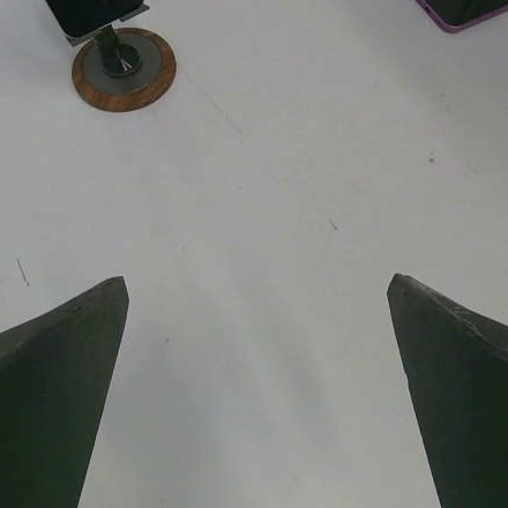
### Find the true width of the phone stand at (124,69).
9.0 cm.

### What's the depth to the phone stand at (124,69)?
39.3 cm.

